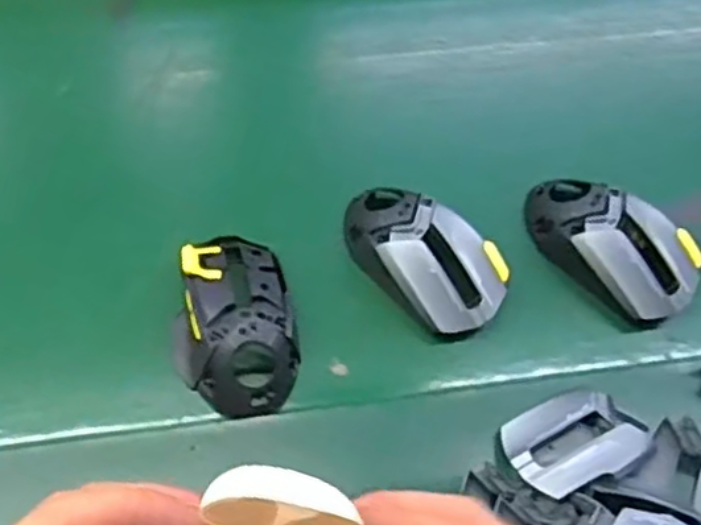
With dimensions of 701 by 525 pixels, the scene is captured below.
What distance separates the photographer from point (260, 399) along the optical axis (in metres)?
0.490

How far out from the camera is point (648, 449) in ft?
1.614

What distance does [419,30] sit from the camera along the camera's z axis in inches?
27.43

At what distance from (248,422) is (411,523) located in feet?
0.797

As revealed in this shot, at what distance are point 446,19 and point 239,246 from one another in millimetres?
280

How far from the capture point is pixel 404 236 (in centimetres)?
53.8

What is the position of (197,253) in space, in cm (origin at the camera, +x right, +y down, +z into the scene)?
(-9.6, -0.5, 52.1)

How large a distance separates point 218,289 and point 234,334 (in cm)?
3.3

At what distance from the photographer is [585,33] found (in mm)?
697

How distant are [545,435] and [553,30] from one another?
35.0 cm

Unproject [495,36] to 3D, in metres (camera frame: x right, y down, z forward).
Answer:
(0.111, -0.176, 0.695)

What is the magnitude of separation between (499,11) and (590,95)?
0.098 meters

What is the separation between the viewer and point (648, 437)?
494 mm

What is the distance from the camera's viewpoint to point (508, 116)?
692mm

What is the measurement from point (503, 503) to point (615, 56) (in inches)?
15.63

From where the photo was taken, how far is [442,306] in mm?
528

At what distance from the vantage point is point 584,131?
700mm

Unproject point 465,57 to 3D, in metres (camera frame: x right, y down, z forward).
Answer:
(0.088, -0.161, 0.695)
